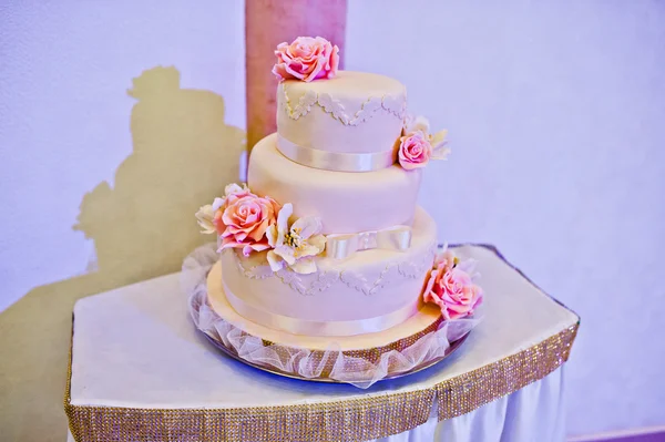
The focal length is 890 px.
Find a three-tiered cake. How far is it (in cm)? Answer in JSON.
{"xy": [336, 217], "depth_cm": 103.2}
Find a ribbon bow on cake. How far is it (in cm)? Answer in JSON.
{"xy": [368, 242], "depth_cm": 105.0}
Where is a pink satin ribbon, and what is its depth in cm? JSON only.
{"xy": [319, 326], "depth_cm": 105.8}
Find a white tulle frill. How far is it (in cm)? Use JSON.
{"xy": [307, 357], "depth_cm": 103.0}
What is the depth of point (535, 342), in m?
1.148
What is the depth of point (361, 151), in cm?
104.0
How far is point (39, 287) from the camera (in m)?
1.244
